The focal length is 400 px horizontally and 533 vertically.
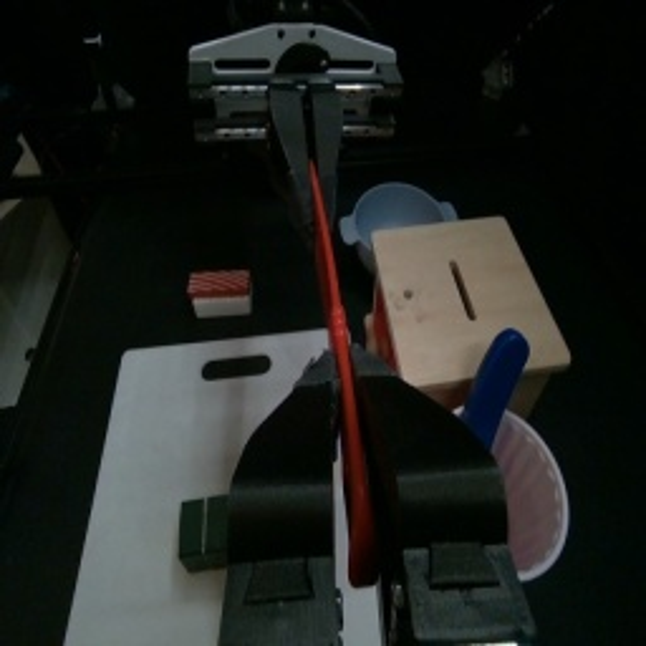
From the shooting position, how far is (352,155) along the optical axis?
61.4 cm

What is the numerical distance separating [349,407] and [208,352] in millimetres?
361

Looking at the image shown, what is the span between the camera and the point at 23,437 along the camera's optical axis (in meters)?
0.40

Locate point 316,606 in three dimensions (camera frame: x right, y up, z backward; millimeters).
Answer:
(-2, -36, -66)

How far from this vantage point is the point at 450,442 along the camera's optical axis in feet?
0.26

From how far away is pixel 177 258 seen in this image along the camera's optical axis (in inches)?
20.19

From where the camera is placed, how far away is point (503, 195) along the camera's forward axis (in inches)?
22.56

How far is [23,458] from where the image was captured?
1.262 ft

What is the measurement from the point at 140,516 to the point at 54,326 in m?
0.22

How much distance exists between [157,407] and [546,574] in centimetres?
38.5

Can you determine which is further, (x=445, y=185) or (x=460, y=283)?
(x=445, y=185)

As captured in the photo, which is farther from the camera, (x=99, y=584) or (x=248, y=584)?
(x=99, y=584)

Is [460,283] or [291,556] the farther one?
[460,283]

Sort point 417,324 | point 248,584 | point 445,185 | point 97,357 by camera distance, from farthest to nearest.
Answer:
point 445,185 → point 97,357 → point 417,324 → point 248,584

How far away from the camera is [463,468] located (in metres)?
0.07

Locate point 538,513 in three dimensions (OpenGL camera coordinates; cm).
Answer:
(15.4, -10.3, -28.2)

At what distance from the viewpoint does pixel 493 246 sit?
36.1 cm

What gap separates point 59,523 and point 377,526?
380mm

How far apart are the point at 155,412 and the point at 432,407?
1.238 feet

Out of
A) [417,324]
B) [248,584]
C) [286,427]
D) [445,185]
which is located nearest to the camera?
[248,584]

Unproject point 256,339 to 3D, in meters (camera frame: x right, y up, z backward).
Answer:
(-0.079, -0.013, -0.452)

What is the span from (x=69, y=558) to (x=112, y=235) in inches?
12.56

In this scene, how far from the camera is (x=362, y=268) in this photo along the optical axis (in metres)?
0.50
